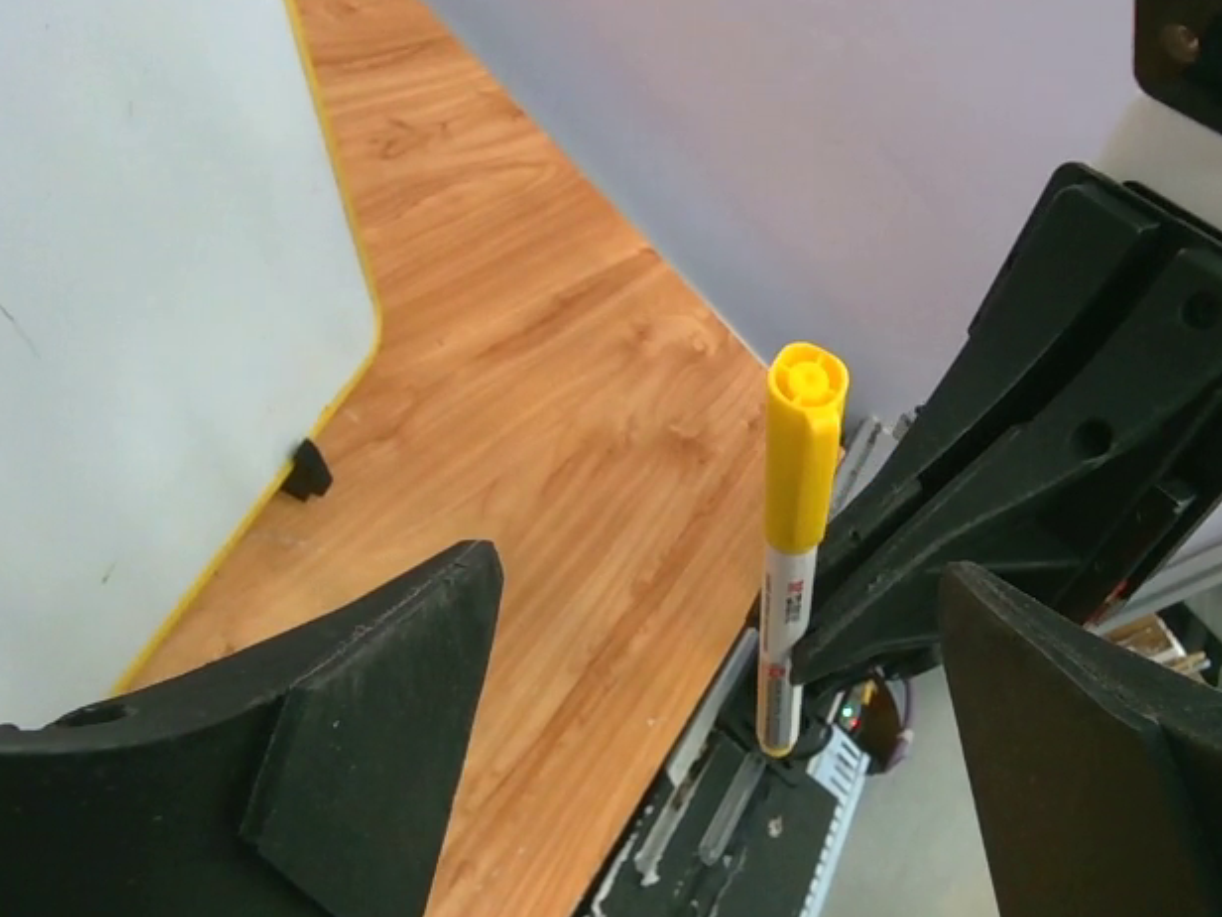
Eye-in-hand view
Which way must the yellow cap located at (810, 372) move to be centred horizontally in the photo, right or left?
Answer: left
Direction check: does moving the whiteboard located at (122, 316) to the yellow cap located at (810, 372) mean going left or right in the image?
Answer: right
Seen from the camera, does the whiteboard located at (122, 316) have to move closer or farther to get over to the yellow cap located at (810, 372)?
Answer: closer
